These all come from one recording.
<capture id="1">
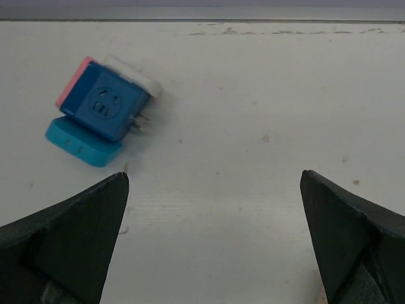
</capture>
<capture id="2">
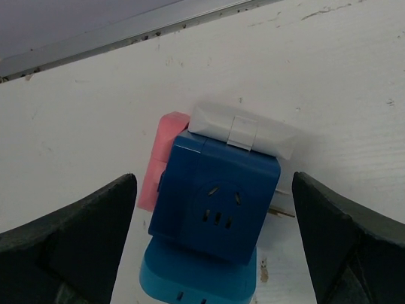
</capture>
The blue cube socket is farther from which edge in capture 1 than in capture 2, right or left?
right
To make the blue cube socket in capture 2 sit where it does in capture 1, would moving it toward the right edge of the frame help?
no
